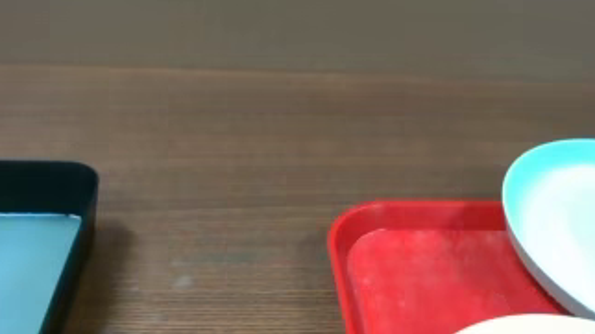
**Question:** Please compute the straight-line distance between the spot at (292,41) and the spot at (366,266). In inches, please.
**Answer:** Roughly 11.6 inches

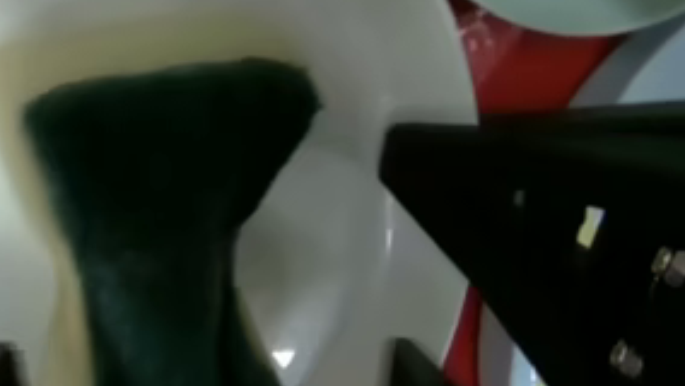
**Question:** Please compute the straight-line distance between the spot at (411,351) and the spot at (341,341). In inches, please.
**Answer:** Roughly 4.2 inches

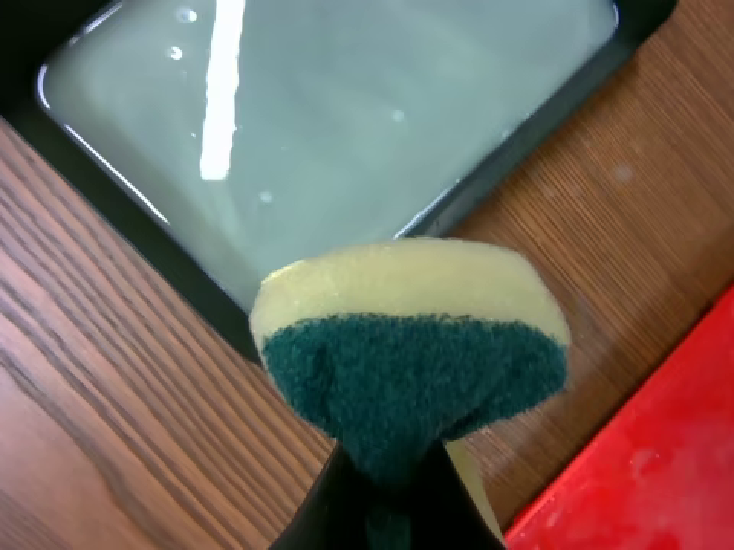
**Question:** Please compute the straight-line distance between the spot at (522,428) and the spot at (724,529). In inches, please.
**Answer:** Roughly 5.7 inches

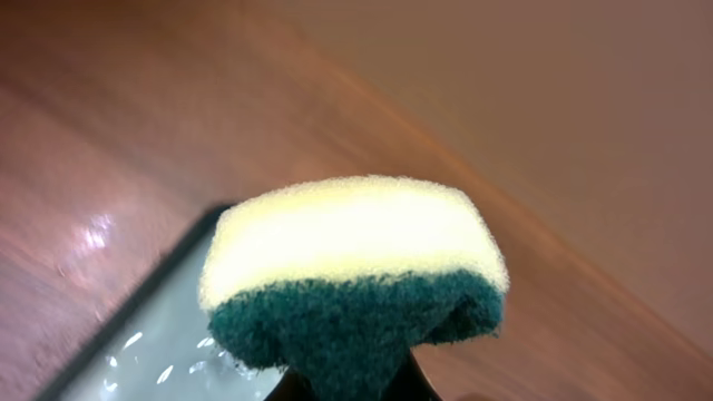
**Question:** Please compute the straight-line distance between the spot at (648,187) and the spot at (149,110). In inches, please.
**Answer:** Roughly 20.9 inches

